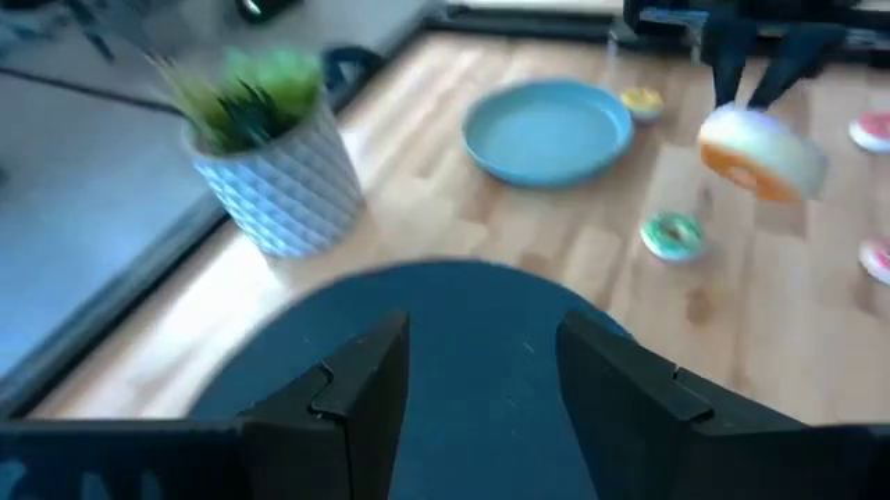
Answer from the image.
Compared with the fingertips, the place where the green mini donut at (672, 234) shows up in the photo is higher.
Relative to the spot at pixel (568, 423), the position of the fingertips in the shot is higher.
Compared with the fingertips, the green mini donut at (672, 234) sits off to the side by 0.19 meters to the right.
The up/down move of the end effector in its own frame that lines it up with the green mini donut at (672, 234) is 0.06 meters down.
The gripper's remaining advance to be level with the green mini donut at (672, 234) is 0.28 meters.
